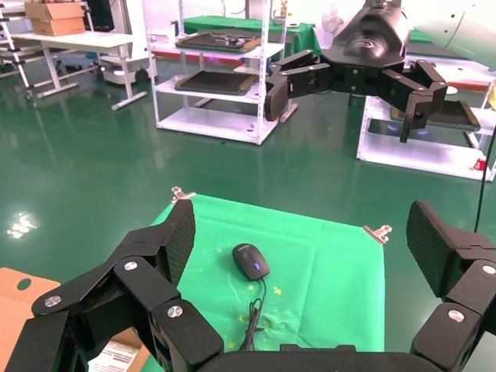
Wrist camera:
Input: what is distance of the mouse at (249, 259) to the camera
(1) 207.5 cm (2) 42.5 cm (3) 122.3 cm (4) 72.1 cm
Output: (4)
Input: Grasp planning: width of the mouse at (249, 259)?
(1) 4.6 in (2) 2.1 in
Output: (2)
